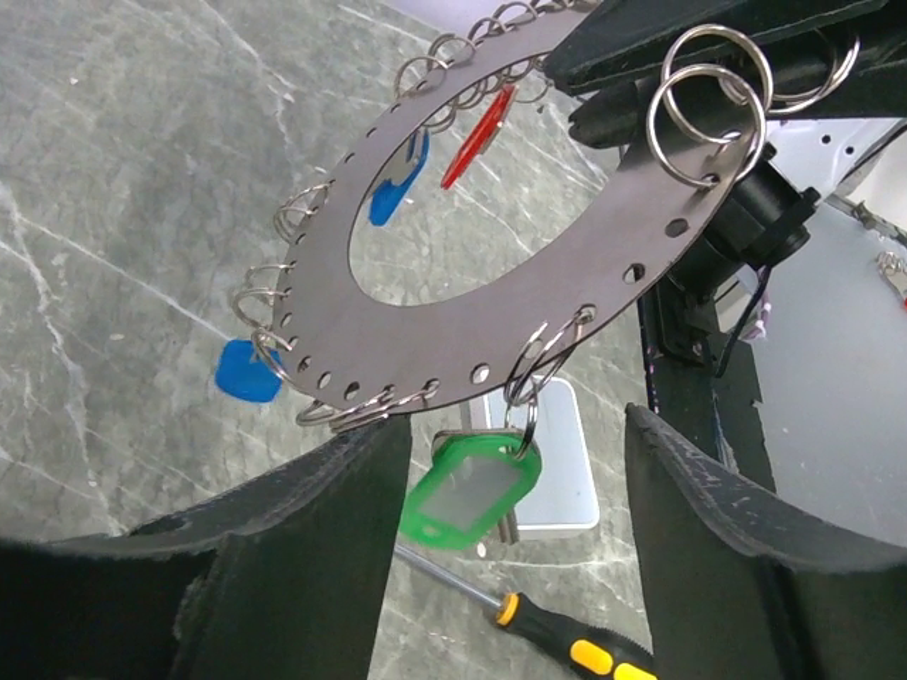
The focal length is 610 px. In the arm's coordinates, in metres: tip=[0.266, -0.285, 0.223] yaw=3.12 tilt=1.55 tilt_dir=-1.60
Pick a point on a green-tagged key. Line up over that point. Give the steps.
Green-tagged key: pixel (469, 489)
Spot straight below the gripper: (516, 415)
Gap right in the picture ≈ -0.009 m
Gap up in the picture ≈ -0.019 m
Picture right, in the arm's axes = (cos(yaw), sin(yaw)) = (cos(3.12), sin(3.12)) = (-1.000, 0.022)
Picture up, in the arm's axes = (-sin(yaw), cos(yaw)) = (-0.022, -1.000)
Move = gap right * picture right + gap up * picture up = -0.009 * (-1.000, 0.022) + (-0.019) * (-0.022, -1.000) = (0.009, 0.019) m
Goal = tip + move = (0.266, -0.285) + (0.009, 0.019) = (0.275, -0.266) m
Distance to move = sqrt(0.009^2 + 0.019^2) = 0.021 m
Already lined up (within 0.02 m)? 0.021 >= 0.02, so no
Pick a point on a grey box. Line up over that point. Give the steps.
Grey box: pixel (554, 461)
Spot straight below the gripper: (516, 415)
Gap right in the picture ≈ 0.110 m
Gap up in the picture ≈ 0.099 m (measured in the arm's xy plane; from this camera angle, the point appears below the landing spot)
Picture right, in the arm's axes = (cos(yaw), sin(yaw)) = (cos(3.12), sin(3.12)) = (-1.000, 0.022)
Picture up, in the arm's axes = (-sin(yaw), cos(yaw)) = (-0.022, -1.000)
Move = gap right * picture right + gap up * picture up = 0.110 * (-1.000, 0.022) + 0.099 * (-0.022, -1.000) = (-0.112, -0.097) m
Goal = tip + move = (0.266, -0.285) + (-0.112, -0.097) = (0.154, -0.382) m
Distance to move = sqrt((-0.112)^2 + (-0.097)^2) = 0.148 m
Already lined up (within 0.02 m)? 0.148 >= 0.02, so no
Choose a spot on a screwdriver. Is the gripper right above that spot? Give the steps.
Screwdriver: pixel (566, 649)
Spot straight below the gripper: (516, 415)
Gap right in the picture ≈ 0.119 m
Gap up in the picture ≈ -0.006 m
Picture right, in the arm's axes = (cos(yaw), sin(yaw)) = (cos(3.12), sin(3.12)) = (-1.000, 0.022)
Picture up, in the arm's axes = (-sin(yaw), cos(yaw)) = (-0.022, -1.000)
Move = gap right * picture right + gap up * picture up = 0.119 * (-1.000, 0.022) + (-0.006) * (-0.022, -1.000) = (-0.119, 0.009) m
Goal = tip + move = (0.266, -0.285) + (-0.119, 0.009) = (0.147, -0.276) m
Distance to move = sqrt((-0.119)^2 + 0.009^2) = 0.119 m
Lined up (within 0.02 m)? 0.119 >= 0.02, so no
